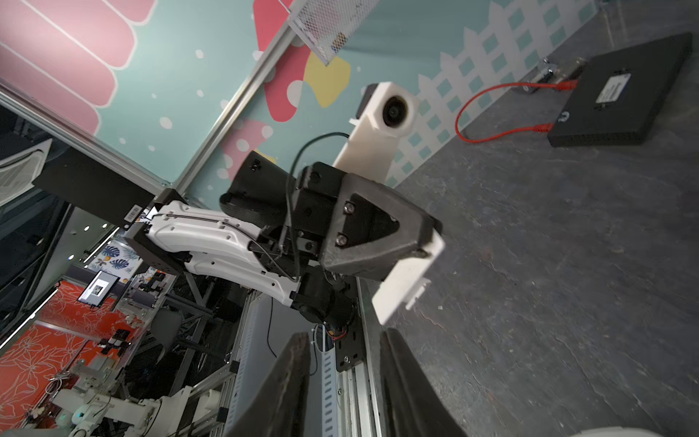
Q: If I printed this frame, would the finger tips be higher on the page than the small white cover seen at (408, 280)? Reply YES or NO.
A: NO.
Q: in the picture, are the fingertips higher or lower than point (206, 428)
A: Higher.
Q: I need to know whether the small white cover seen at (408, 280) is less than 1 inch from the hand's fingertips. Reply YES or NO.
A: NO.
